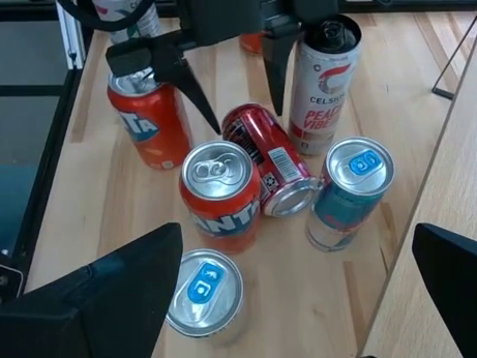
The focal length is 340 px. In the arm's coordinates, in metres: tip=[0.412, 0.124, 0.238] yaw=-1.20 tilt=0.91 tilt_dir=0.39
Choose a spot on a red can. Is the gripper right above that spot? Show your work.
Red can: at (251, 128)
Where the gripper would land: (292, 336)
Offset right in the picture: about -0.039 m
Offset up in the picture: about 0.189 m
Picture right, in the arm's axes = (cos(yaw), sin(yaw)) = (cos(-1.20), sin(-1.20)) = (0.362, -0.932)
Picture up, in the arm's axes = (-sin(yaw), cos(yaw)) = (0.932, 0.362)
Move = offset right * picture right + offset up * picture up = -0.039 * (0.362, -0.932) + 0.189 * (0.932, 0.362) = (0.162, 0.105) m
New position = tip + move = (0.412, 0.124) + (0.162, 0.105) = (0.574, 0.229) m
Distance to move = sqrt(0.162^2 + 0.105^2) = 0.193 m
Lined up (within 0.02 m)? 0.193 >= 0.02, so no
